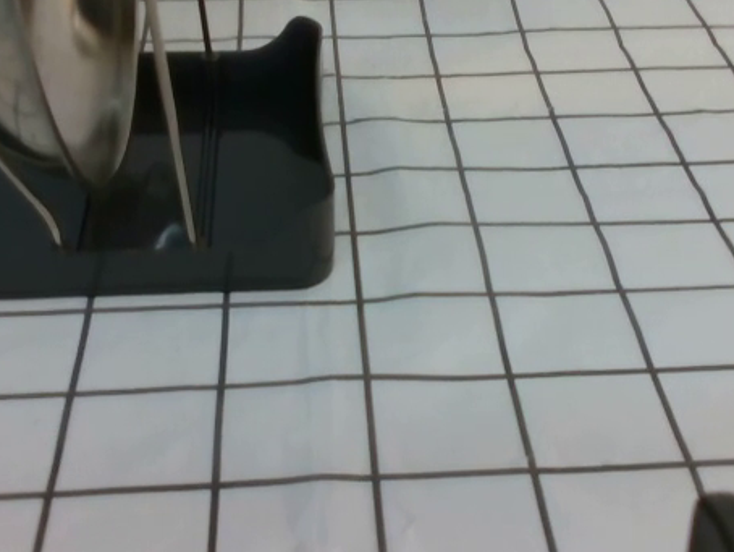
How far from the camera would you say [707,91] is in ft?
1.615

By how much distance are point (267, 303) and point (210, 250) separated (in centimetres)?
2.9

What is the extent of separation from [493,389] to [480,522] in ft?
0.179

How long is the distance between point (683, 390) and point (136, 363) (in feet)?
0.626

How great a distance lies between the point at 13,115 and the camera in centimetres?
30.0

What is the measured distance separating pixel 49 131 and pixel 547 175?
0.725 feet

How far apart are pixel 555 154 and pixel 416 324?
0.432ft

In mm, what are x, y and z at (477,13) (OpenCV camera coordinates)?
(61, -144, 546)

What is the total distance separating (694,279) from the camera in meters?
0.385

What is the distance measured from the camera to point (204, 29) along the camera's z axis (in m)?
0.463

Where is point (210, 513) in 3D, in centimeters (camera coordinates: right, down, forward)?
(-4.7, 7.2, 29.8)

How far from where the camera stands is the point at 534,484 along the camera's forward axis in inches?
12.19

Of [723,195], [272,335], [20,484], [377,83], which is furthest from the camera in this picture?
[377,83]

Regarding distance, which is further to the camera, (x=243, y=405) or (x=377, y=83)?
(x=377, y=83)

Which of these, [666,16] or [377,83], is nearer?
[377,83]

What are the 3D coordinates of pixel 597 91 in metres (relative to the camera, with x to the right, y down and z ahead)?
(0.114, -0.091, 0.489)

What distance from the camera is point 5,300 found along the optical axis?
365 millimetres

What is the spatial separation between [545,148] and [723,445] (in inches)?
6.91

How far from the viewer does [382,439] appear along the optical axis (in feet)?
1.051

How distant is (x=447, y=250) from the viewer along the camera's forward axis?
1.291 feet

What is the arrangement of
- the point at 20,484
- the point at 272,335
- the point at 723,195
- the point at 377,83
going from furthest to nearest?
1. the point at 377,83
2. the point at 723,195
3. the point at 272,335
4. the point at 20,484

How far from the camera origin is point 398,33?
0.530 meters

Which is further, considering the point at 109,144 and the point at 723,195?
the point at 723,195
